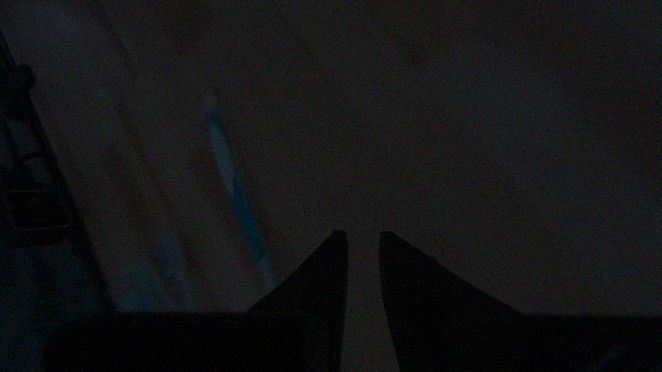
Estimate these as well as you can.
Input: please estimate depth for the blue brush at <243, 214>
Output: 24.5cm
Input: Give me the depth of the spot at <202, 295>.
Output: 26.2cm
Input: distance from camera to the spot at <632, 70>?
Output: 16.0cm
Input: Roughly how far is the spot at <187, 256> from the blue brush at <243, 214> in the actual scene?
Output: 6.8cm
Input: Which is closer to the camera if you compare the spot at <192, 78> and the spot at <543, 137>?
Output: the spot at <543, 137>
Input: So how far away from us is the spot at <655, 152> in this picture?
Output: 15.6cm
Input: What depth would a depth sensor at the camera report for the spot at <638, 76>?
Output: 15.9cm
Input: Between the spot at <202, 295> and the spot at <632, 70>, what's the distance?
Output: 30.1cm
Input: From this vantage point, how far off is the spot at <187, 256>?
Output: 26.9cm
